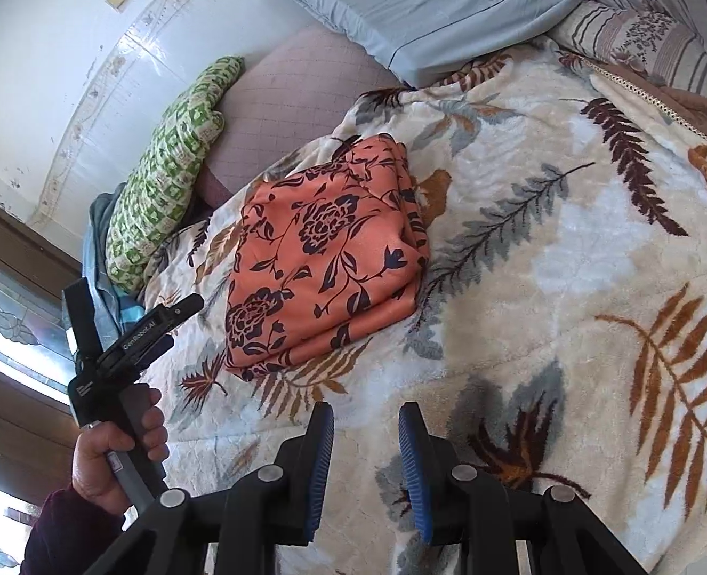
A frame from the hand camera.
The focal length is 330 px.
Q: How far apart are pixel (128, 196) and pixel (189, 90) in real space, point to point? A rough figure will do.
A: about 29cm
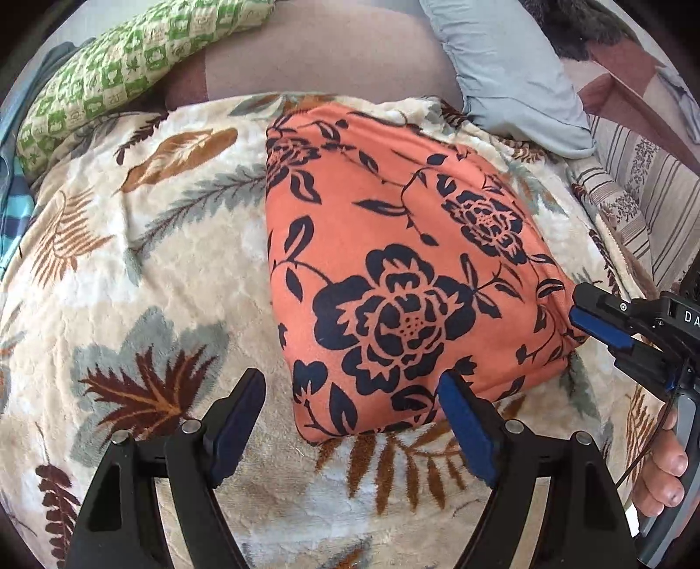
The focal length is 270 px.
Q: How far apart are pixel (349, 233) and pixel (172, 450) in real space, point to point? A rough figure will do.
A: about 13cm
